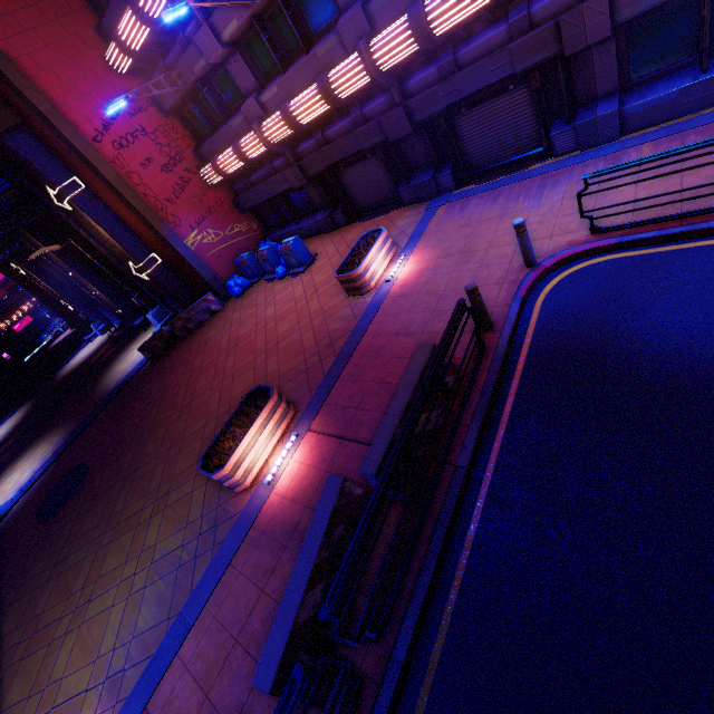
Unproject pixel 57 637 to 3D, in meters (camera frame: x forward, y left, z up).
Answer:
(7.56, 6.34, -5.94)

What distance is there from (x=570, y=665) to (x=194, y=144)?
20035 millimetres

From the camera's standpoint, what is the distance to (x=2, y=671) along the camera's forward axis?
25.5ft

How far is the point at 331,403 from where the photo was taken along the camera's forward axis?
7.96 metres

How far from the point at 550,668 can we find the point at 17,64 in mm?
20028

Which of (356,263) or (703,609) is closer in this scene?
(703,609)

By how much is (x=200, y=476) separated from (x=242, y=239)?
12.8 metres

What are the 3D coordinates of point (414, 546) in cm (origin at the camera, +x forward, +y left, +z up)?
(493, -79, -261)

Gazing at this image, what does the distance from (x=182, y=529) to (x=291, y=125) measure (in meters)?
12.5

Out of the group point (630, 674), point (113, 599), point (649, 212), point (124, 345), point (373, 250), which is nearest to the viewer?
point (630, 674)

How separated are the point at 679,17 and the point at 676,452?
943 cm

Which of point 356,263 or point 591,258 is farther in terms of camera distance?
point 356,263

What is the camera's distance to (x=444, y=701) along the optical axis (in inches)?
153

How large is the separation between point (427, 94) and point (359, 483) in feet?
34.7

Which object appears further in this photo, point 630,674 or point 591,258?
point 591,258

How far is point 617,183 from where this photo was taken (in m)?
7.83

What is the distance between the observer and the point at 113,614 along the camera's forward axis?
23.5 feet

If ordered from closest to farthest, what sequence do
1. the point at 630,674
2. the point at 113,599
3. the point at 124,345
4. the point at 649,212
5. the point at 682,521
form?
the point at 630,674
the point at 682,521
the point at 649,212
the point at 113,599
the point at 124,345

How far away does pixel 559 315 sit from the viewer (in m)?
6.53

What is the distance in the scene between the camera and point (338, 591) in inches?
150

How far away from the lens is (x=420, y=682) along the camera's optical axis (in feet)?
13.5

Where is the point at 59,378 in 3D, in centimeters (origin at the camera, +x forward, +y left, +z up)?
(2614, 2177, -159)

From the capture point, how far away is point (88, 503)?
10828 mm
